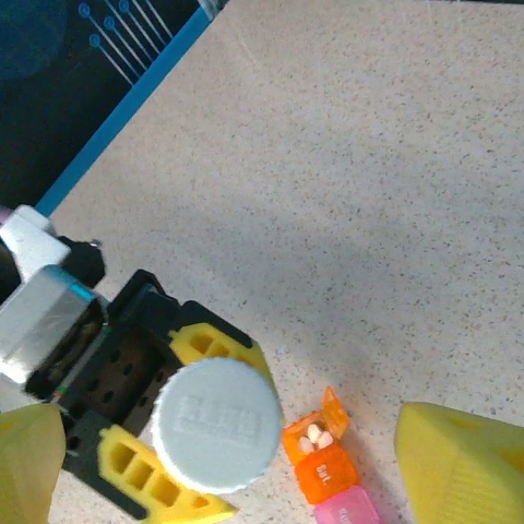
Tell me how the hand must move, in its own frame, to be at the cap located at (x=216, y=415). left by 0.3cm, down by 2.6cm and forward by 2.8cm
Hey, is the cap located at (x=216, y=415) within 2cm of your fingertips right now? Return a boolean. false
